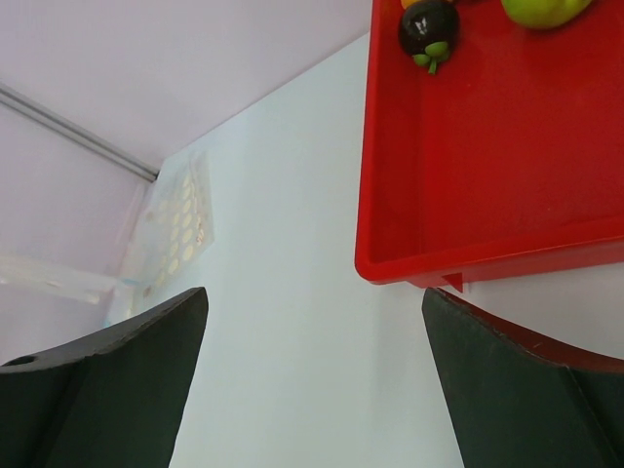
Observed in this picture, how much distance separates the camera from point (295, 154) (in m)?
0.57

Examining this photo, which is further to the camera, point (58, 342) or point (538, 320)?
point (58, 342)

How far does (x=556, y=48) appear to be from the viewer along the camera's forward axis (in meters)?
0.36

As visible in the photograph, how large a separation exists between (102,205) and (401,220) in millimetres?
791

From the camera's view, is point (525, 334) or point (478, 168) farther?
point (478, 168)

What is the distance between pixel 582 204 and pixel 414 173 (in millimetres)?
143

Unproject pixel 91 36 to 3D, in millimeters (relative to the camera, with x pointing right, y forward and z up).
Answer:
(-391, 653, 333)

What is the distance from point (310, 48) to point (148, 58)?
11.58 inches

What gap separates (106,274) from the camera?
2.840 ft

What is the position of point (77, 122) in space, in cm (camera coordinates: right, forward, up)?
(-54.5, 86.0, 24.5)

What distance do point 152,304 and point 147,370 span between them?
0.63 m

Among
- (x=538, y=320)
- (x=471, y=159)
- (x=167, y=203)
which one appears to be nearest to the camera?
(x=538, y=320)

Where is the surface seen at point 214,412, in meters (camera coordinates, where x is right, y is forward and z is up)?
(-0.128, 0.464, -0.222)

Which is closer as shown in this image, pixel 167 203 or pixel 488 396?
pixel 488 396

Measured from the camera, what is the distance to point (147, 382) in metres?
0.10

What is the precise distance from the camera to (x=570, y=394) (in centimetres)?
6.7

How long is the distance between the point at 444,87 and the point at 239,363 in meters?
0.40

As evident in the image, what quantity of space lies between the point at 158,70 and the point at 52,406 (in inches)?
30.01

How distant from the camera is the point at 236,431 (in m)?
0.43

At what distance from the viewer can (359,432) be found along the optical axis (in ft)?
1.11

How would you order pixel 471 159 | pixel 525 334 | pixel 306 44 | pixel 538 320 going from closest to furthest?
1. pixel 525 334
2. pixel 538 320
3. pixel 471 159
4. pixel 306 44

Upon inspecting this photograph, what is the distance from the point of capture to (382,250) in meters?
0.31

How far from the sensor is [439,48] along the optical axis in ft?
1.34
